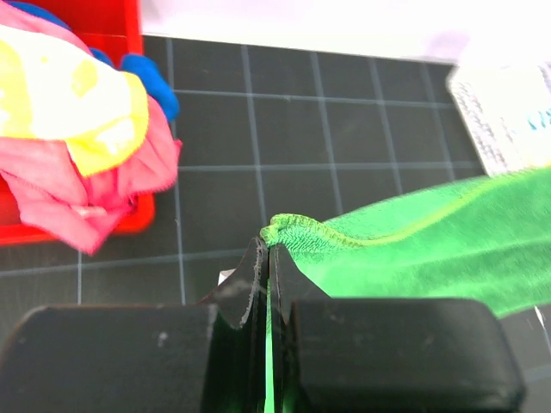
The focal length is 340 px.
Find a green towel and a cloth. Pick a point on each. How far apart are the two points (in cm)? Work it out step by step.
Green towel: at (444, 249), depth ≈ 23.4 cm
Cloth: at (98, 114), depth ≈ 27.8 cm
Offset in the image plane ≈ 28.5 cm
Depth offset = 27.8 − 23.4 = 4.4 cm
Distance = √(offset in the image plane² + depth offset²) = √(28.5² + 4.4²) = 28.8 cm
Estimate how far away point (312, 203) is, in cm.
45.2
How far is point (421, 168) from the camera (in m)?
0.522
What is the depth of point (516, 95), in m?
0.581
